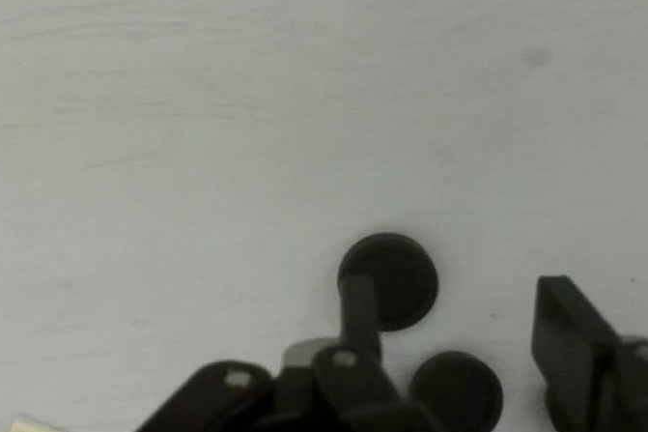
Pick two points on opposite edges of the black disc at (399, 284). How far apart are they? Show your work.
True span ~ 3.1 cm
Edges: (358, 241), (426, 313)
Apparent span = sqrt((426 - 358)**2 + (313 - 241)**2) = 99 px
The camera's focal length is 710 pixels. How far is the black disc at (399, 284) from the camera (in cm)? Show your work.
Depth = focal length * true span / apparent span = 710 * 3.1 / 99 = 22.2 cm
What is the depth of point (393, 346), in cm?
23.5
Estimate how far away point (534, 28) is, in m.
0.20
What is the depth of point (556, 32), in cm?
20.2
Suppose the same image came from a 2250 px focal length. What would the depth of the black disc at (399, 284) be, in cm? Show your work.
Depth = focal length * true span / apparent span = 2250 * 3.1 / 99 = 70.5 cm
